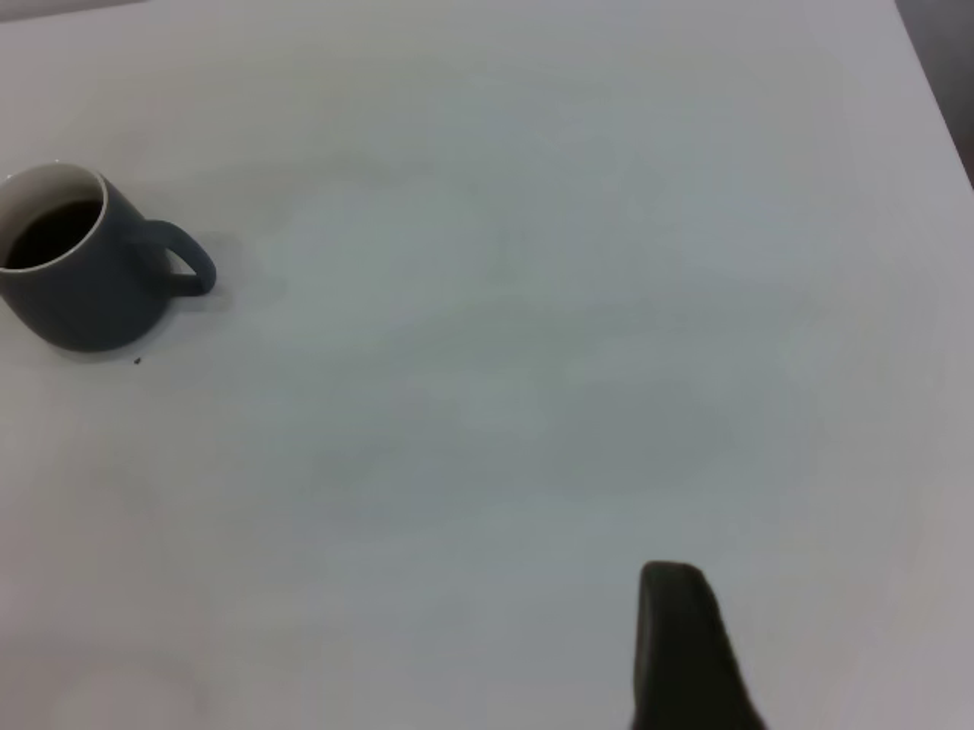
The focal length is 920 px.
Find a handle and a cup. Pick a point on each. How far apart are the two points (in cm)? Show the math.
Handle: at (160, 234), depth ≈ 53.6 cm
Cup: at (89, 280), depth ≈ 51.4 cm
Offset in the image plane ≈ 4.3 cm
Depth offset = 53.6 - 51.4 = 2.2 cm
Straight-line distance = sqrt(offset in the image plane^2 + depth offset^2) = sqrt(4.3^2 + 2.2^2) = 4.8 cm
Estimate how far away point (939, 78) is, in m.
0.900
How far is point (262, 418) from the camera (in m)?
0.540
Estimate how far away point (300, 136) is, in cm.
64.8
